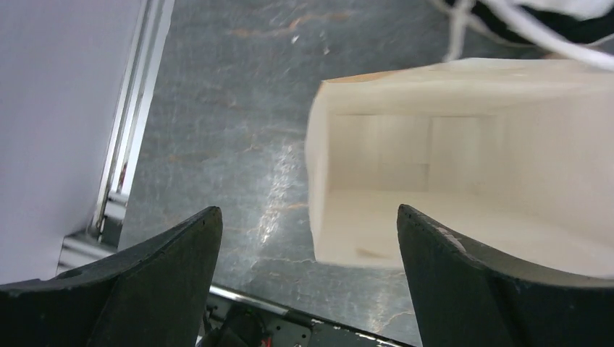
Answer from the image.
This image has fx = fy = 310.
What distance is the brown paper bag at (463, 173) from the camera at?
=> 16.3 in
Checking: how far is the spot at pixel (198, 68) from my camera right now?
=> 17.8 in
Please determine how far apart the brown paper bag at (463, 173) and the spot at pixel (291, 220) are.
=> 9.7 in
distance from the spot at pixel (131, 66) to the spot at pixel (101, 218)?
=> 9.8 in
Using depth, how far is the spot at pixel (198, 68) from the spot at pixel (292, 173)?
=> 8.0 in
